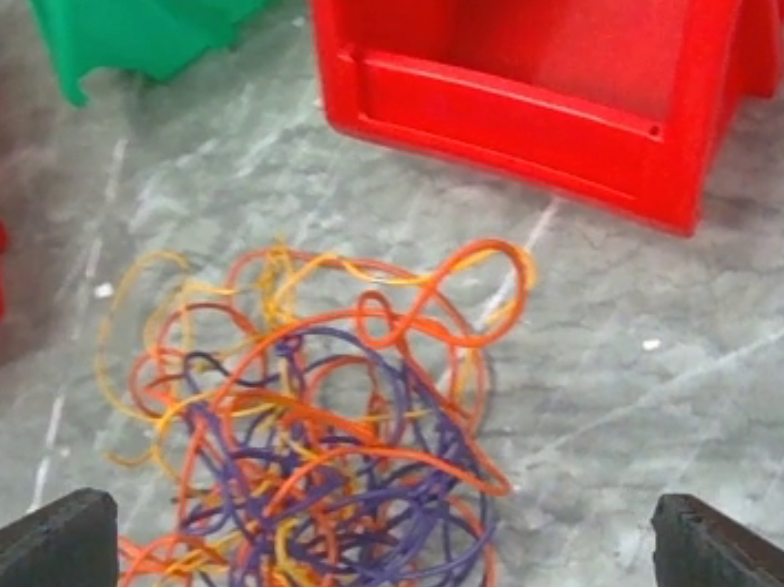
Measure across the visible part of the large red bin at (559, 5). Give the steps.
True span ≈ 12.6 cm
Opposite edges: (320, 48), (782, 48)
Span in pixels = 782 - 320 = 462 px
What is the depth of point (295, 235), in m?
0.330
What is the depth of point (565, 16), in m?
0.306
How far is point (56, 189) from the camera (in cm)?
37.8
